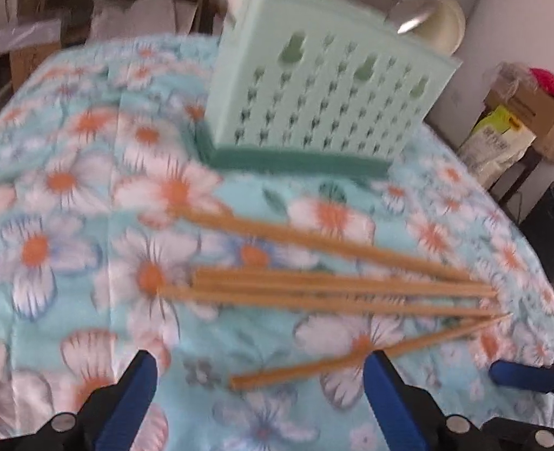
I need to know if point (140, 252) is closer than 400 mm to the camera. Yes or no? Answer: Yes.
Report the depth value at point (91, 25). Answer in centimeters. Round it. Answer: 106 cm.
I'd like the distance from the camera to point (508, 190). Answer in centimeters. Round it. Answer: 156 cm.
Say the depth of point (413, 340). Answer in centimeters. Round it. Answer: 17 cm.
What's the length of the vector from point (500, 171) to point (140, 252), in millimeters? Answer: 1614 mm.
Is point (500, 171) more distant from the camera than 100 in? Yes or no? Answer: No.
